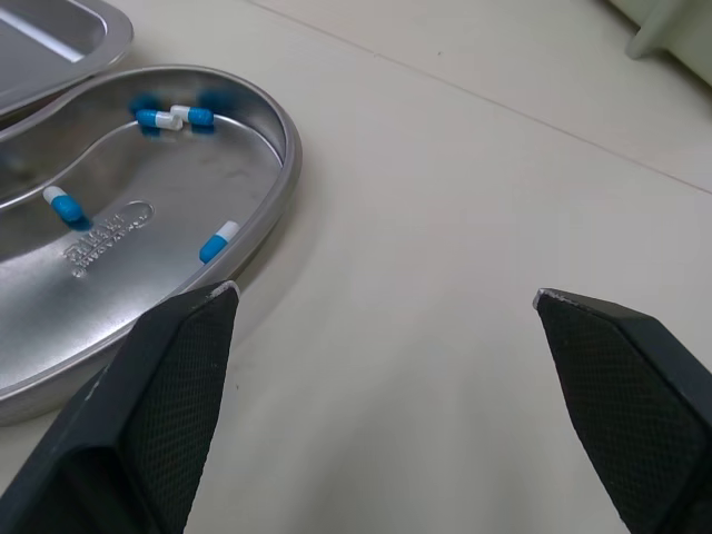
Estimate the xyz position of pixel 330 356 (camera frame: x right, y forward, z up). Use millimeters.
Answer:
(-9, 150, -30)

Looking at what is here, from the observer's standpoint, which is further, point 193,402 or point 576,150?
point 576,150

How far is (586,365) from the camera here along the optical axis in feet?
0.265

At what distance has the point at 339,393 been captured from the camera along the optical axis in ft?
0.464

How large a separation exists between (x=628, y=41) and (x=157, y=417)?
383 mm

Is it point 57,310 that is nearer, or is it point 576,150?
point 57,310

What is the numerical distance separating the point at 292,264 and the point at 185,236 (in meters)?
0.047

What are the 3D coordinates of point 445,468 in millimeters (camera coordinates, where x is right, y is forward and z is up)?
(25, 121, -56)

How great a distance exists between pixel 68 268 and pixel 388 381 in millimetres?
130

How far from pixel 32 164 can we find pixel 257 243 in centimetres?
10.5

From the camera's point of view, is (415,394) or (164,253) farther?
(164,253)

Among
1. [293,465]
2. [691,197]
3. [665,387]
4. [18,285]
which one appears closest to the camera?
[665,387]

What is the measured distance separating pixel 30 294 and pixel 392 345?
0.132 metres

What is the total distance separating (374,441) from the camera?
0.428ft

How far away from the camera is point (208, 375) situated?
0.264ft

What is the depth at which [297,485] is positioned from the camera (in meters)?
0.120

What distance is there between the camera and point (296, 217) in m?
0.192

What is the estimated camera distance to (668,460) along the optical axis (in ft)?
0.200

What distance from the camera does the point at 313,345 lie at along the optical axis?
0.153 meters

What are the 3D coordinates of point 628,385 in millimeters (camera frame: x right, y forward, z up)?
(44, 69, -19)

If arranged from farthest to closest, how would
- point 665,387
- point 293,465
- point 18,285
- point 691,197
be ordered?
1. point 691,197
2. point 18,285
3. point 293,465
4. point 665,387

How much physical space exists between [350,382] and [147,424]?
91 millimetres

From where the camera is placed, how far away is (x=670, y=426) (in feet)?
0.198
